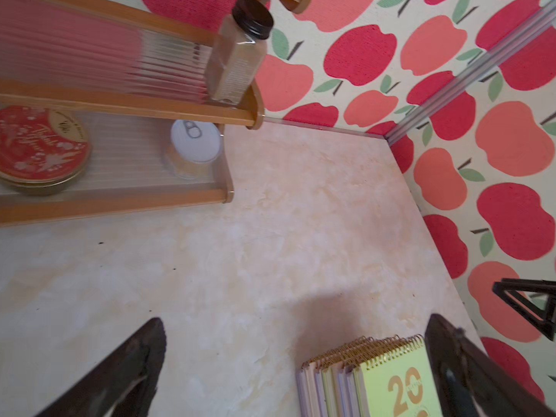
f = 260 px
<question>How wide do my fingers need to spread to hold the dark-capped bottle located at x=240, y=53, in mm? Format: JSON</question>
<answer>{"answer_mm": 55}</answer>
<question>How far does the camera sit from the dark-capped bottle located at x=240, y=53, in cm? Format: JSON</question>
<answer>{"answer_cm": 26.6}</answer>
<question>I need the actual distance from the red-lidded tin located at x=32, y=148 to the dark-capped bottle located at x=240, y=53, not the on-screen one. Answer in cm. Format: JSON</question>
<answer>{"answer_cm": 25.4}</answer>
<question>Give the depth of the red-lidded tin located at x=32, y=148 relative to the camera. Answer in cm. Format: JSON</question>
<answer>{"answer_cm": 28.7}</answer>
